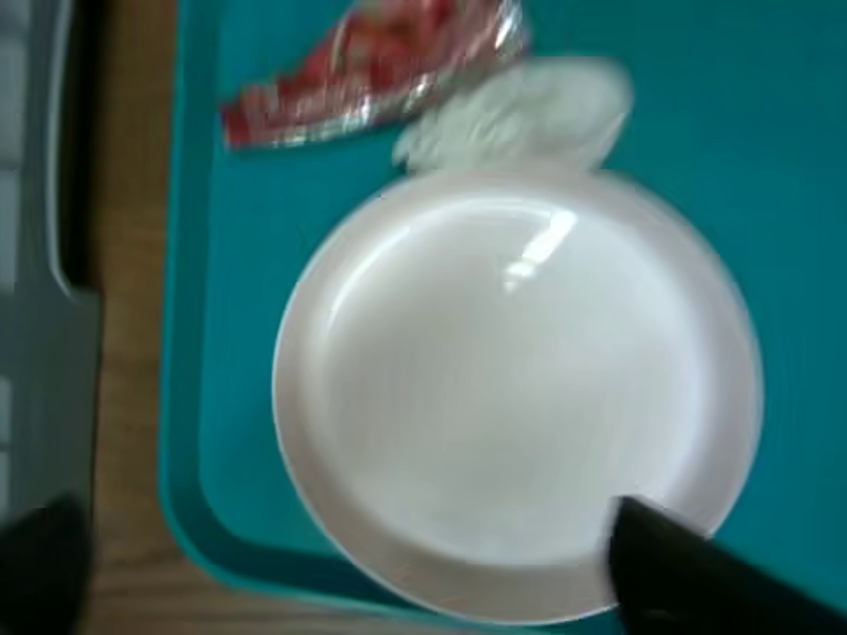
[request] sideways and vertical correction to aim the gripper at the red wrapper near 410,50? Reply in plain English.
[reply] 24 mm to the right and 73 mm up to line up with the red wrapper near 410,50.
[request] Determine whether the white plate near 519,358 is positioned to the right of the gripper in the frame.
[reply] Yes.
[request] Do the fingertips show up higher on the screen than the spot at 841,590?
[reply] Yes.
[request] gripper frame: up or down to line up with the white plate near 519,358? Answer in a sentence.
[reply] In the gripper's own frame, pointing straight at the white plate near 519,358 requires the gripper to move down.
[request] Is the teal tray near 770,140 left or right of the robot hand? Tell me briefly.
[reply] From what I can see, right.
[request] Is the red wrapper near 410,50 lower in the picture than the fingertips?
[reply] No.
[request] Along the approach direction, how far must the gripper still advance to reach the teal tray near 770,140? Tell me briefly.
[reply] 165 mm or so.
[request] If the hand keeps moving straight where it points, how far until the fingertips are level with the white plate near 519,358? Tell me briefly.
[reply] 138 mm from the fingertips.
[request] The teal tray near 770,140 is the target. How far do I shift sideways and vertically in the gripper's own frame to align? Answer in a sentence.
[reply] In the gripper's frame, pointing the fingers straight at the teal tray near 770,140 calls for a shift of 168 mm to the right and 41 mm up.
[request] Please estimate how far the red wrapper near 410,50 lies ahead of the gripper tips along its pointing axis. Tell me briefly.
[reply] 181 mm or so.
